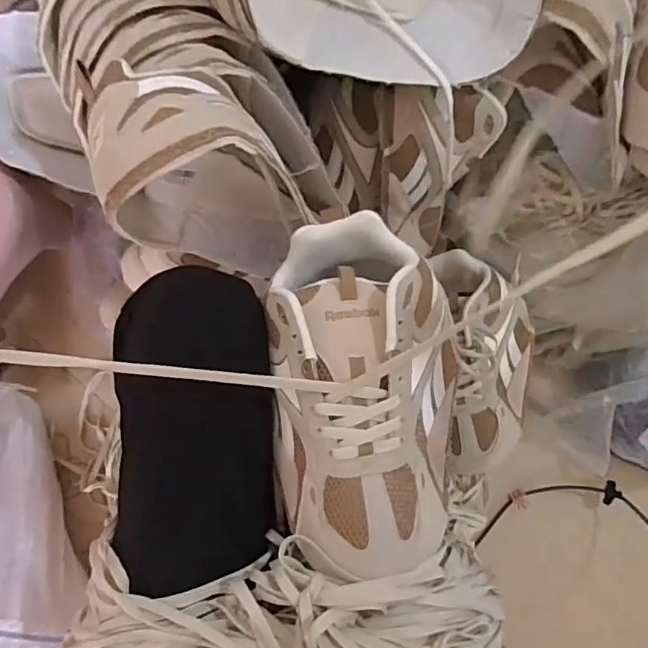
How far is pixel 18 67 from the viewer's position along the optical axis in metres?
0.62

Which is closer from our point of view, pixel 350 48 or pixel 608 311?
pixel 350 48

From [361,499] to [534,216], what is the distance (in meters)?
0.48

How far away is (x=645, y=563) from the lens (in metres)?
0.79

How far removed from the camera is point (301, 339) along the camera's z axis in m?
0.36

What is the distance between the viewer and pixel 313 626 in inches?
11.97

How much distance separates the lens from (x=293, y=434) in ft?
1.23

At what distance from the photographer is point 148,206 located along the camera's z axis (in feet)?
1.60

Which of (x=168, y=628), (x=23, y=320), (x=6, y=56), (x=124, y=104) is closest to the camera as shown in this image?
(x=168, y=628)

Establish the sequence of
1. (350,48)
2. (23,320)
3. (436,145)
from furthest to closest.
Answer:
(23,320) → (436,145) → (350,48)

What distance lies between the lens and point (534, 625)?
83.4cm

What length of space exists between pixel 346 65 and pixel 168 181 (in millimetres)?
173

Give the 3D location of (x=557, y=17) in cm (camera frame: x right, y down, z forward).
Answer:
(18.6, -24.0, 48.4)

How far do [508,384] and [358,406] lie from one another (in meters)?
0.34

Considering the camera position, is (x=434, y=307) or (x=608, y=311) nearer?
(x=434, y=307)

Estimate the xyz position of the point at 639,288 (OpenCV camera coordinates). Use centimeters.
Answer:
(33.2, -3.2, 59.5)

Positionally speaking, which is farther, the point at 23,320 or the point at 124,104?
the point at 23,320

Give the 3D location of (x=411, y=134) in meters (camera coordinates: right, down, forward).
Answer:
(0.079, -0.170, 0.535)

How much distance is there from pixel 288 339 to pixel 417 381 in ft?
0.31

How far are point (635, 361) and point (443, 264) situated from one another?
10.73 inches

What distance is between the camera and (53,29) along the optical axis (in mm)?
510

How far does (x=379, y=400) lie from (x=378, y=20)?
320 mm

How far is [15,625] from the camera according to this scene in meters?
0.54
